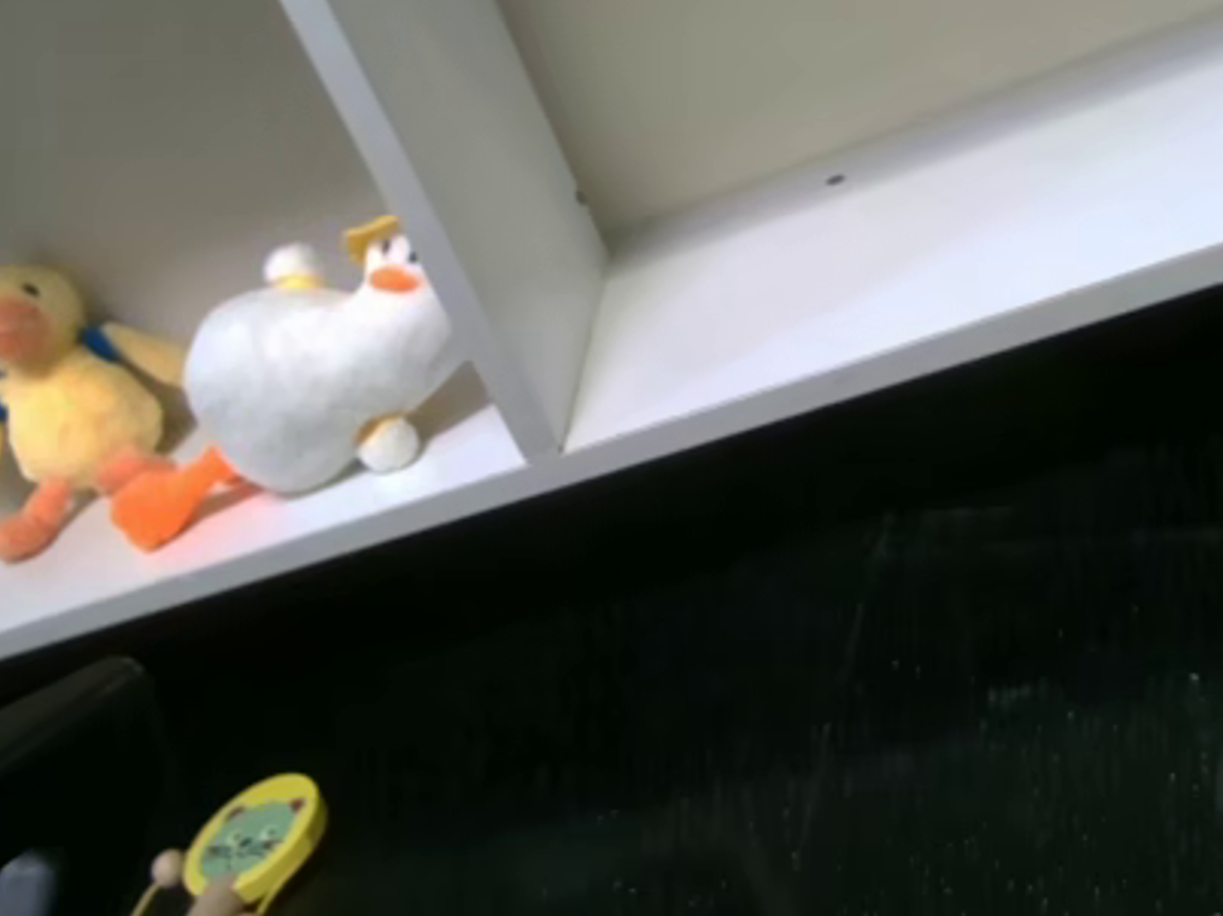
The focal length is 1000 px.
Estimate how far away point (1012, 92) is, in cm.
44.7
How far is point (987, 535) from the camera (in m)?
0.34
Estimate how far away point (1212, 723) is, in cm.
8.3
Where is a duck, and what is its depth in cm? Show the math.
Location: (65, 401)
Opposite edges: (60, 531), (70, 283)
Span in pixels = sqrt((70 - 60)^2 + (531 - 283)^2) = 248 px
Physical span: about 11.5 cm
Distance = focal length * physical span / span in pixels = 1000 * 11.5 / 248 = 46.4 cm
